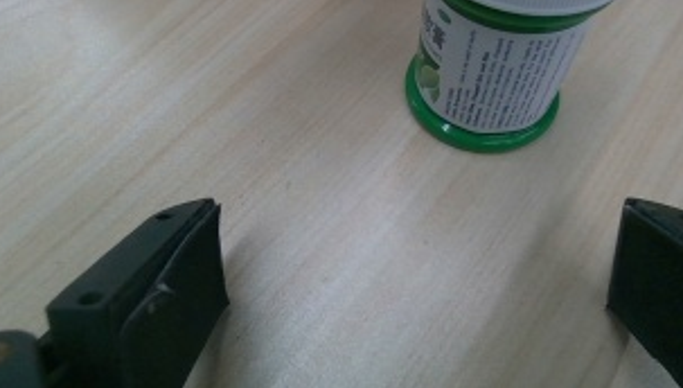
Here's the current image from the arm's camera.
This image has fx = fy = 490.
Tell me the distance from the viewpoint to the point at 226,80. Looks like 132 mm.
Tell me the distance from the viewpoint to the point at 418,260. Looks like 105 mm.
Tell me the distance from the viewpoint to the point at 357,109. Looks like 126 mm.
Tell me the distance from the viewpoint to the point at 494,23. Looks like 86 mm.
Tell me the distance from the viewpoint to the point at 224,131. Looks like 123 mm.
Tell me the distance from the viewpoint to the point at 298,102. Looks like 127 mm.
